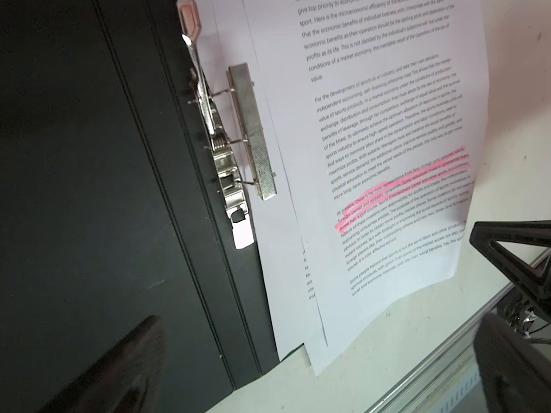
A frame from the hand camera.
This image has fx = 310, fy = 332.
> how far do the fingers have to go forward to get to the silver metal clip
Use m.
To be level with the silver metal clip, the gripper must still advance 0.092m.
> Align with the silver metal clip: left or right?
Relative to the end effector, the silver metal clip falls on the left.
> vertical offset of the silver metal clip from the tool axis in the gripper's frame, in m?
The up/down offset of the silver metal clip from the tool axis, in the gripper's frame, is 0.029m up.
